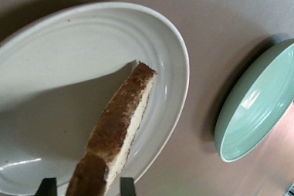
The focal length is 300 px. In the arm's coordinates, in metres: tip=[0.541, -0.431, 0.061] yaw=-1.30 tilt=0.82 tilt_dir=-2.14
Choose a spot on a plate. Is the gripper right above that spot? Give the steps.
Plate: pixel (36, 86)
Going straight down, the gripper lands at: (44, 135)
Error right in the picture ≈ 0.003 m
Error up in the picture ≈ 0.038 m
Picture right, in the arm's axes = (cos(yaw), sin(yaw)) = (cos(-1.30), sin(-1.30)) = (0.267, -0.964)
Picture up, in the arm's axes = (-sin(yaw), cos(yaw)) = (0.964, 0.267)
Move = error right × picture right + error up × picture up = 0.003 × (0.267, -0.964) + 0.038 × (0.964, 0.267) = (0.037, 0.007) m
New position = tip + move = (0.541, -0.431) + (0.037, 0.007) = (0.578, -0.424) m
Distance to move = √(0.037² + 0.007²) = 0.038 m
Lined up (within 0.02 m)? 0.038 ≥ 0.02, so no
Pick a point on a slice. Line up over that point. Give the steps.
Slice: pixel (117, 121)
Going straight down, the gripper lands at: (44, 135)
Error right in the picture ≈ 0.033 m
Error up in the picture ≈ 0.023 m
Picture right, in the arm's axes = (cos(yaw), sin(yaw)) = (cos(-1.30), sin(-1.30)) = (0.267, -0.964)
Picture up, in the arm's axes = (-sin(yaw), cos(yaw)) = (0.964, 0.267)
Move = error right × picture right + error up × picture up = 0.033 × (0.267, -0.964) + 0.023 × (0.964, 0.267) = (0.031, -0.026) m
New position = tip + move = (0.541, -0.431) + (0.031, -0.026) = (0.572, -0.457) m
Distance to move = √(0.031² + (-0.026)²) = 0.040 m
Already lined up (within 0.02 m)? 0.040 ≥ 0.02, so no
